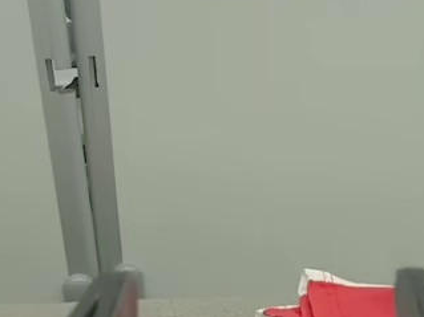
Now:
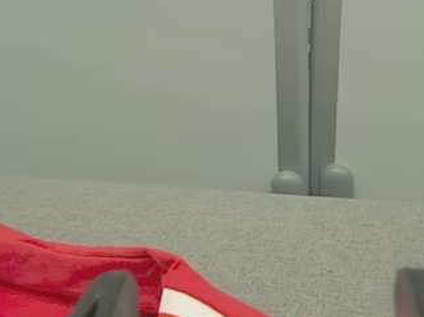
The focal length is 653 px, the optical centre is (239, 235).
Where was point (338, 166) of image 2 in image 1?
[125, 266]
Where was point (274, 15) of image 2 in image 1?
[48, 133]
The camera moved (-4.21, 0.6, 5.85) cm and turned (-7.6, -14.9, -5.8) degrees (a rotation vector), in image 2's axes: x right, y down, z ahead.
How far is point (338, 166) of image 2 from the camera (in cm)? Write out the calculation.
Same point in image 1: (125, 266)
Lens distortion: small
Without the rotation = (125, 266) rotated by (7.6, 14.9, 5.8) degrees = (298, 176)
Shift in x = 298 - 338 = -40 px
Pixels from centre = 298 - 239 = 59 px
Depth = (focal length × move right - pixels from centre × move ahead) / shift = (653 × (-4.21) - 59 × 5.85) / (-40) = (-2749.13 - 345.15) / (-40) = -3094.28 / (-40) = 77.4 cm
